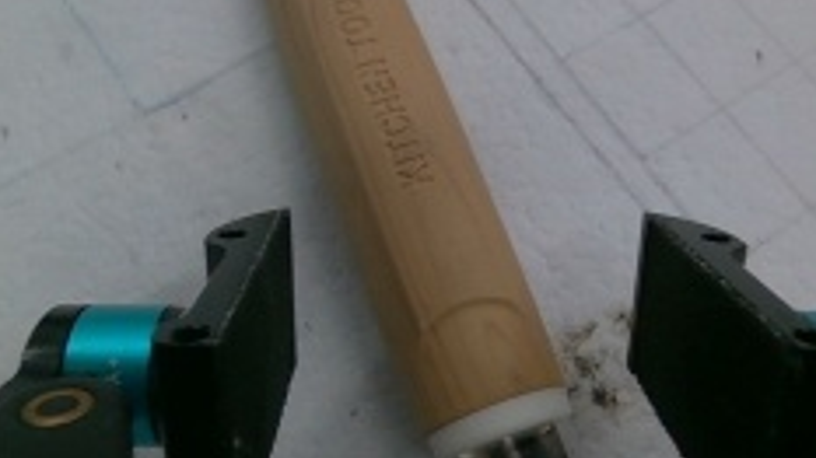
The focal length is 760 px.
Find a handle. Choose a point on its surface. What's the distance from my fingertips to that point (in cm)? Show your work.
Where the fingertips would meet: at (457, 284), depth ~ 11.4 cm
Handle: at (386, 148), depth ~ 11.1 cm
Forward = object depth - fingertip depth = 11.1 - 11.4 = -0.3 cm
Right of the fingertips ~ -1.0 cm
Down from the fingertips ~ -2.0 cm
Total distance = sqrt(forward**2 + right**2 + down**2) = sqrt((-0.3)**2 + (-1.0)**2 + (-2.0)**2) = 2.3 cm
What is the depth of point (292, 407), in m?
0.115
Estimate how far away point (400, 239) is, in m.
0.106
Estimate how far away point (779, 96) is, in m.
0.141
